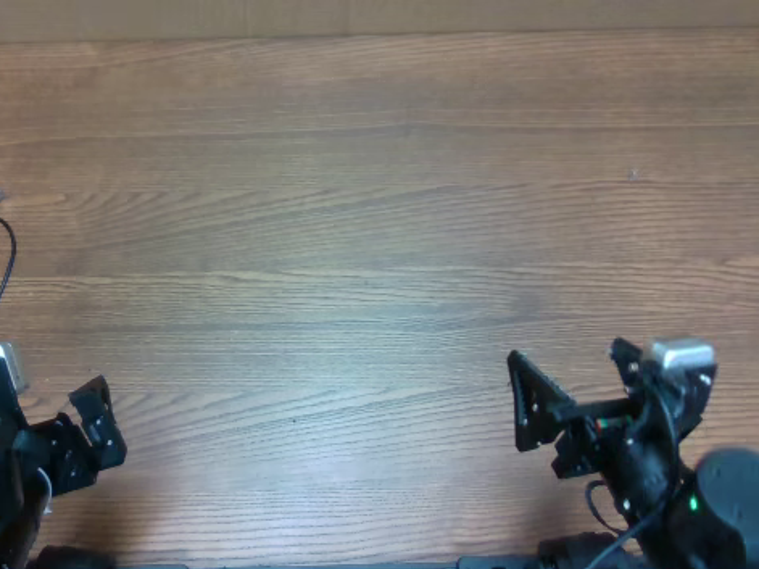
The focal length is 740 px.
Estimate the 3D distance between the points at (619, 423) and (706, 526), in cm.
10.7
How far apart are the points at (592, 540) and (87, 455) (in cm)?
47.7
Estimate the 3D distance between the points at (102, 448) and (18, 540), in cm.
11.1
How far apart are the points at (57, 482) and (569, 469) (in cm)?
39.7
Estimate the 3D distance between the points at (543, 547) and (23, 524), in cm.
49.7
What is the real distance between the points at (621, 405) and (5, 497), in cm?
44.0
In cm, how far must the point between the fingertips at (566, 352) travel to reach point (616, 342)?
4.7
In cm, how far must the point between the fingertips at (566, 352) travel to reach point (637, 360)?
5.6
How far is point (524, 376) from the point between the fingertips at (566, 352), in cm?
6.2
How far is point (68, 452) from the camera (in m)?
0.558
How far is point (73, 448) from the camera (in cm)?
55.7
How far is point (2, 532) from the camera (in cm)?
47.5
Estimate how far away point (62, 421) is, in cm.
54.6
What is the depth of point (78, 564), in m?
0.690
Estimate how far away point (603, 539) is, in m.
0.701
